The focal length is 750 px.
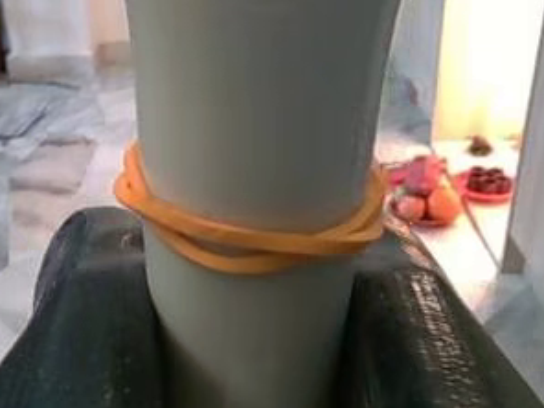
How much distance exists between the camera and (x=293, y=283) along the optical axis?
6.8cm

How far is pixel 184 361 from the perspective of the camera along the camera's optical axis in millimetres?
74

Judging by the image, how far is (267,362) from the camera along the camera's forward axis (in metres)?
0.073

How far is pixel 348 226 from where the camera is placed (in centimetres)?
6.7

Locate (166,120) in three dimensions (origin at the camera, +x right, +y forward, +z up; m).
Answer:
(-0.009, 0.062, 0.007)

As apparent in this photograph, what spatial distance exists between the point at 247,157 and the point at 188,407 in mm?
31

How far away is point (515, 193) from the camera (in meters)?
1.545

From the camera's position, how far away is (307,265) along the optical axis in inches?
2.65

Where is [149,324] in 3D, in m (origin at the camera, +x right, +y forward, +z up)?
(-0.012, 0.073, -0.012)

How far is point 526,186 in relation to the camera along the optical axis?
1.490 m

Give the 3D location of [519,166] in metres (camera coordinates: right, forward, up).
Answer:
(0.472, 1.517, 0.074)

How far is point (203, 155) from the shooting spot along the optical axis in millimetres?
61

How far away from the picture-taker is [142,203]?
66 mm
